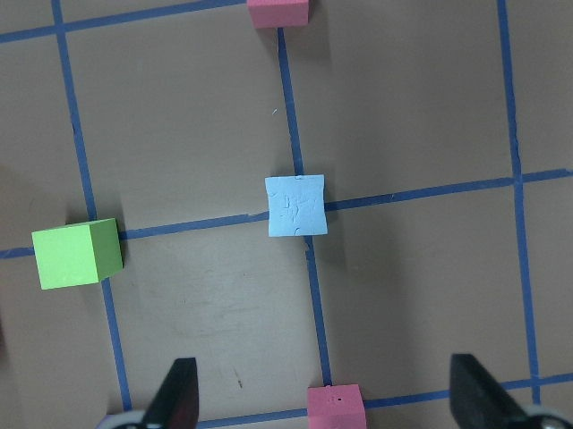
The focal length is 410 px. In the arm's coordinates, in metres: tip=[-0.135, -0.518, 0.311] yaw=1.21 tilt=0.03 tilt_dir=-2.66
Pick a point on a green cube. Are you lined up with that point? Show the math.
Green cube: at (81, 254)
Spot straight below the gripper: (307, 243)
Error right in the picture ≈ -0.236 m
Error up in the picture ≈ -0.001 m
Picture right, in the arm's axes = (cos(yaw), sin(yaw)) = (cos(1.21), sin(1.21)) = (0.353, 0.936)
Picture up, in the arm's axes = (-sin(yaw), cos(yaw)) = (-0.936, 0.353)
Move = error right × picture right + error up × picture up = -0.236 × (0.353, 0.936) + (-0.001) × (-0.936, 0.353) = (-0.082, -0.221) m
Target = tip + move = (-0.135, -0.518) + (-0.082, -0.221) = (-0.217, -0.739) m
Distance to move = √((-0.082)² + (-0.221)²) = 0.236 m
Lined up (within 0.02 m)? 0.236 ≥ 0.02, so no
